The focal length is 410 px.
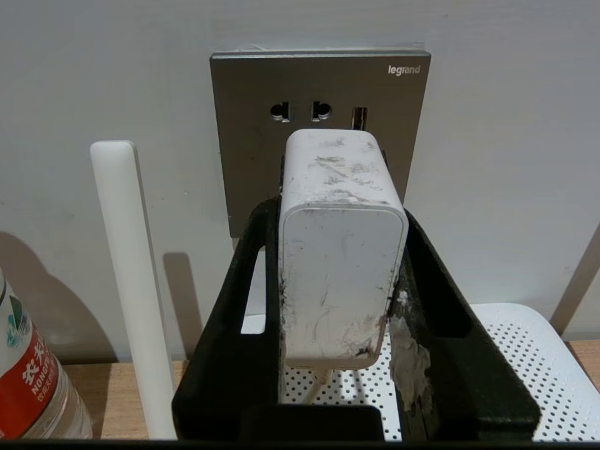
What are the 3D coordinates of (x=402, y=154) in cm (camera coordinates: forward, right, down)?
(18.1, 4.6, -3.2)

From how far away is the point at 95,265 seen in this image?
0.219m

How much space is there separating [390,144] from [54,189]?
15.8 centimetres

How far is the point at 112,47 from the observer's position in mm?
156

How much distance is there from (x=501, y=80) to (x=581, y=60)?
34 mm

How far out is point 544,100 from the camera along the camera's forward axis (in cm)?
18.0

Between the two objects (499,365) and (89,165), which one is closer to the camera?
(499,365)

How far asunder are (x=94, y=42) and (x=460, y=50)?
145 mm

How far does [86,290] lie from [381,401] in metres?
0.175

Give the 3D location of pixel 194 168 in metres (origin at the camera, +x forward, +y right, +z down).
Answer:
(0.188, -0.049, -0.026)

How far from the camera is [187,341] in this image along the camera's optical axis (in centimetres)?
25.9

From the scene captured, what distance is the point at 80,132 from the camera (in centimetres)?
17.5

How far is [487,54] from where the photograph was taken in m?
0.166

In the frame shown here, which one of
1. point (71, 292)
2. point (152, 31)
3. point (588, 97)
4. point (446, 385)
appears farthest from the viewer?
point (71, 292)

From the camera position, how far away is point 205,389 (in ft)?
0.209

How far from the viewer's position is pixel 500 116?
7.20 inches

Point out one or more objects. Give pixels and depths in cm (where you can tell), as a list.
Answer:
- grey wall socket (319, 87): 16.0 cm
- scuffed white adapter (342, 250)

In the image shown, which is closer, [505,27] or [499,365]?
[499,365]
